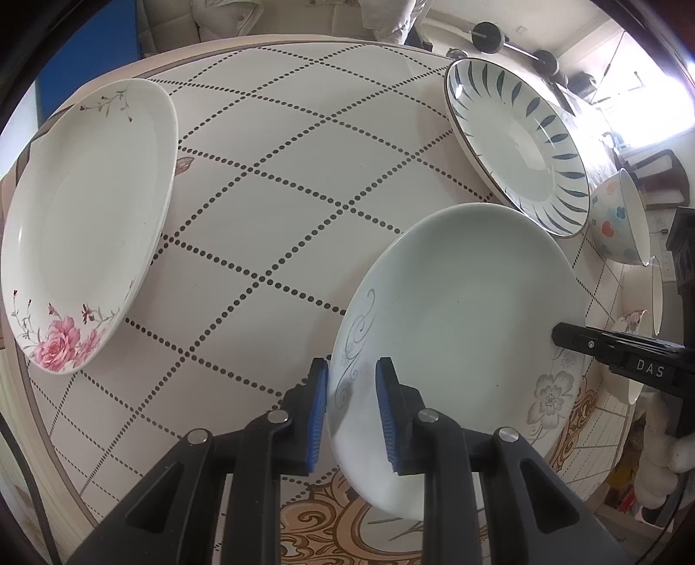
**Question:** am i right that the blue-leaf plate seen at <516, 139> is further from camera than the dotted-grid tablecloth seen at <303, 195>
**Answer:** yes

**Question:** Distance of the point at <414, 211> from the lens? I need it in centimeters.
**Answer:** That's 15.9 cm.

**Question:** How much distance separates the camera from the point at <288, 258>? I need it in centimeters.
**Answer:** That's 14.3 cm.

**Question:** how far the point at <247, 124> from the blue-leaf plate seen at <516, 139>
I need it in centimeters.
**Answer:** About 23.5 cm.

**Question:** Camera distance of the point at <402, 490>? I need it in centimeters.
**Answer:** Looks like 12.9 cm.

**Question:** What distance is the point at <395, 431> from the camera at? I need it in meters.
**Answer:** 0.073 m.

